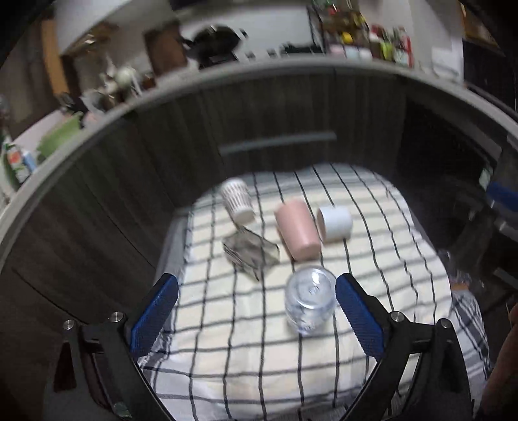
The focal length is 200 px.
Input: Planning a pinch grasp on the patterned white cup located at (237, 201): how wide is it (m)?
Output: 0.06 m
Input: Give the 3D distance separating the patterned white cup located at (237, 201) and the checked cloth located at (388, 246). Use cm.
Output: 36 cm
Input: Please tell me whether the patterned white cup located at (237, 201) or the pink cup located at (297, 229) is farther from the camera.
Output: the patterned white cup
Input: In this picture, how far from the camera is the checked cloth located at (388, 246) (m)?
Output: 0.36 m
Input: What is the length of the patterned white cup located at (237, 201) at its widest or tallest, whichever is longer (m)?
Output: 0.12 m
